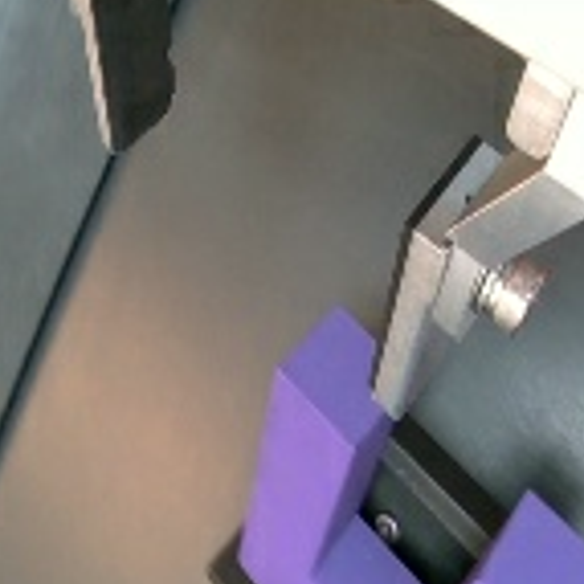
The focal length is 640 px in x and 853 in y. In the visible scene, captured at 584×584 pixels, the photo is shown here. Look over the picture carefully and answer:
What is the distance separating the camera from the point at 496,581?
16.6 centimetres

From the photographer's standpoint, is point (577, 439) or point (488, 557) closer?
point (488, 557)

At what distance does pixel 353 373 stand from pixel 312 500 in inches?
1.37

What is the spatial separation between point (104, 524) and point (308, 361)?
183 mm

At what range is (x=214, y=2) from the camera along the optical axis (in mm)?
315

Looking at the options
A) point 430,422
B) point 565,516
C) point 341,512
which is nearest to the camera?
point 341,512

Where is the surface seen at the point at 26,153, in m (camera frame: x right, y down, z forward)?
(-0.134, -0.053, 0.314)

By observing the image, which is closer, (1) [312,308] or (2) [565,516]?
(2) [565,516]

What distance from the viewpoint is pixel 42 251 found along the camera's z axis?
328mm

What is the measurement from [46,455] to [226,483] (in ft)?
0.374

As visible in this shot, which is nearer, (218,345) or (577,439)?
(577,439)

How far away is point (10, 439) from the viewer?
0.352 m

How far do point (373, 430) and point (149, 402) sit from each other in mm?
161

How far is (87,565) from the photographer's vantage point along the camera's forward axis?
0.326 meters

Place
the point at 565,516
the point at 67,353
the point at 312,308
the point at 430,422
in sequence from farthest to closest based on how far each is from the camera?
the point at 67,353 → the point at 312,308 → the point at 430,422 → the point at 565,516

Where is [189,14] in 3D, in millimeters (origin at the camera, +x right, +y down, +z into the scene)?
(-51, -102, 320)

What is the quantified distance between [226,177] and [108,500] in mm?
140

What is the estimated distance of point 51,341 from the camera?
343 mm

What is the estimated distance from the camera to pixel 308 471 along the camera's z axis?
199mm

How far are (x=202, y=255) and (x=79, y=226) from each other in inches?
3.00

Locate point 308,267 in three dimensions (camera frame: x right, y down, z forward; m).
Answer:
(0.007, -0.008, 0.289)

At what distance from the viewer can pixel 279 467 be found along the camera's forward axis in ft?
0.688

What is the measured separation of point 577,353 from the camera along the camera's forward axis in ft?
0.811
